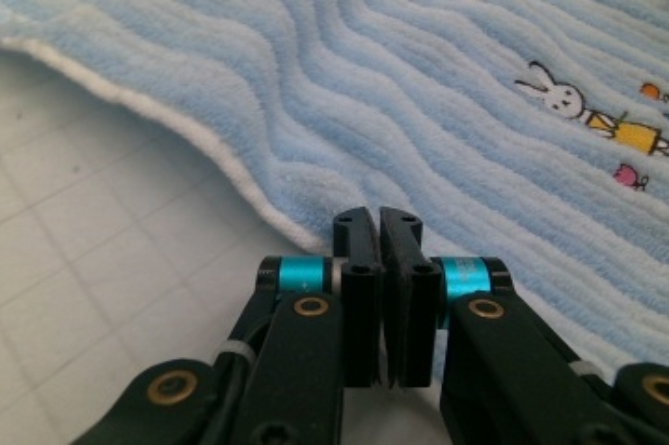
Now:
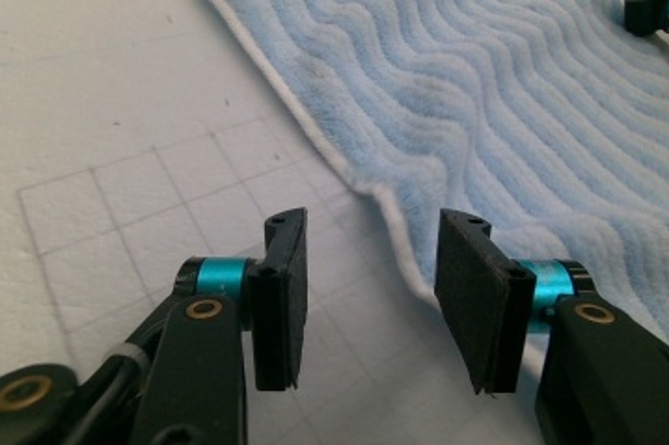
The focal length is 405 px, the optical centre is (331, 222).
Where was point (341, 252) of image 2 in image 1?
[147, 266]
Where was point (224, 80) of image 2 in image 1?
[18, 90]
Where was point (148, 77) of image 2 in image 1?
out of view
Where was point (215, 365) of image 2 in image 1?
on the gripper
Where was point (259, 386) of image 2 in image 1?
on the gripper
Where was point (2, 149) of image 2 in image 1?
out of view
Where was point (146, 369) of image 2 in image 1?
on the gripper
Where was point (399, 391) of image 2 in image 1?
hidden
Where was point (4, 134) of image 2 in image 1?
out of view
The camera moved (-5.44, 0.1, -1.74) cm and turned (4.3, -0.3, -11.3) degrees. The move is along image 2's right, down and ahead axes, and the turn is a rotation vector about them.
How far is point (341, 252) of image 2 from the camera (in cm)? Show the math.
Match in image 1: (147, 266)
Lens distortion: small
Without the rotation = (147, 266) rotated by (-4.3, 0.3, 11.3) degrees = (140, 260)
Parallax in x = 140 - 341 = -201 px
Pixels from centre = 140 - 331 = -191 px
Depth = (focal length * move right - pixels from centre * move ahead) / parallax = (405 * (-5.44) - (-191) * (-1.74)) / (-201) = (-2203.2 - 332.34) / (-201) = -2535.54 / (-201) = 12.6 cm
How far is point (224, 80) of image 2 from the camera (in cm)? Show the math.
Match in image 1: (18, 90)
Lens distortion: small
Without the rotation = (18, 90) rotated by (-4.3, 0.3, 11.3) degrees = (58, 67)
Parallax in x = 58 - 224 = -166 px
Pixels from centre = 58 - 331 = -273 px
Depth = (focal length * move right - pixels from centre * move ahead) / parallax = (405 * (-5.44) - (-273) * (-1.74)) / (-166) = (-2203.2 - 475.02) / (-166) = -2678.22 / (-166) = 16.1 cm
